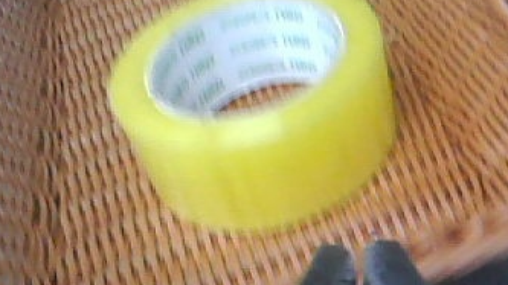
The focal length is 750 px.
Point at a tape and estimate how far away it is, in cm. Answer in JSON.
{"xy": [264, 166], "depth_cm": 26.6}
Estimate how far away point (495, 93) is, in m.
0.295
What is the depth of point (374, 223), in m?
0.293
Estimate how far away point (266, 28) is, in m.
0.336
